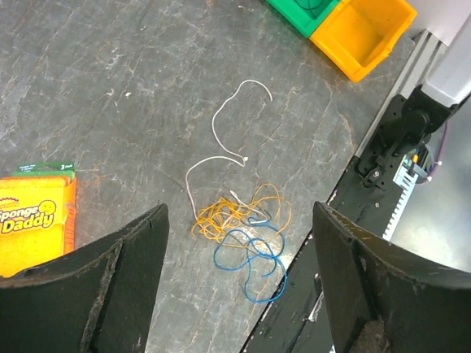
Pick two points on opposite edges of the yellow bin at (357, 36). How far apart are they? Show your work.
Physical size ≈ 12.2 cm
Edges: (340, 2), (390, 51)
Size in the image = √((390 − 340)² + (51 − 2)²) = 70 px
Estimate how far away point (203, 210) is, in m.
0.467
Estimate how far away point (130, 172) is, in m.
0.451
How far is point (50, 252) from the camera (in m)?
0.342
